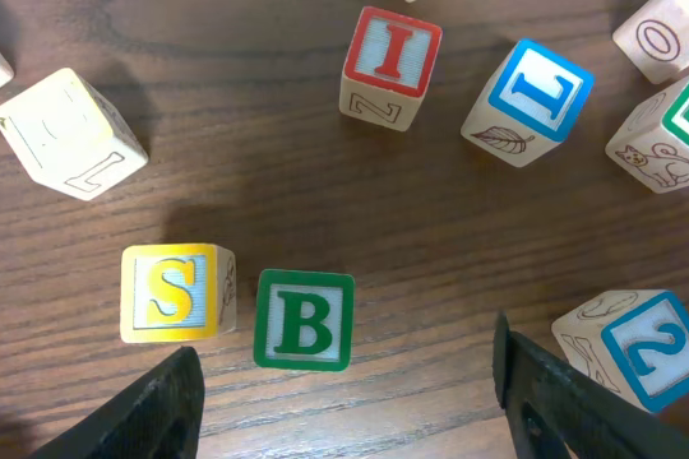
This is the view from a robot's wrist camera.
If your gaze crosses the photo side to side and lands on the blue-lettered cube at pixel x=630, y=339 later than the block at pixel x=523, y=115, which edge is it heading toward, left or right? Right.
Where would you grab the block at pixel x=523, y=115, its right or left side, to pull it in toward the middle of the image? Left.
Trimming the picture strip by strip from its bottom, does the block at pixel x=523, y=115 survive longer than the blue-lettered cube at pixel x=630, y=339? Yes.
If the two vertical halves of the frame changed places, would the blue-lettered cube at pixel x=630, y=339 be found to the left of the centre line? Yes.
